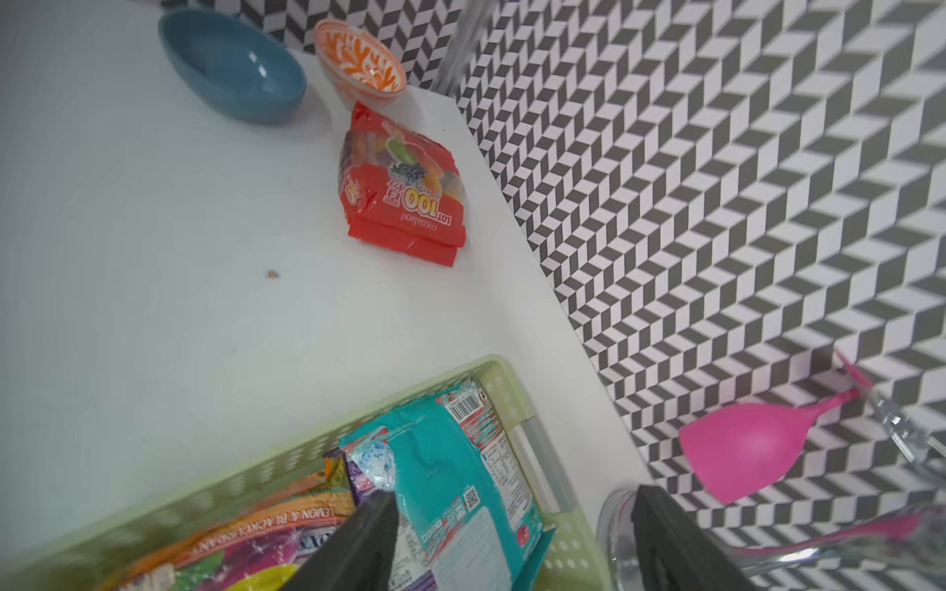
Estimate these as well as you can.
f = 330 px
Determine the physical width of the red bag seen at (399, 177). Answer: 14.3 centimetres
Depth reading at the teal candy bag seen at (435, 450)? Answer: 25.6 centimetres
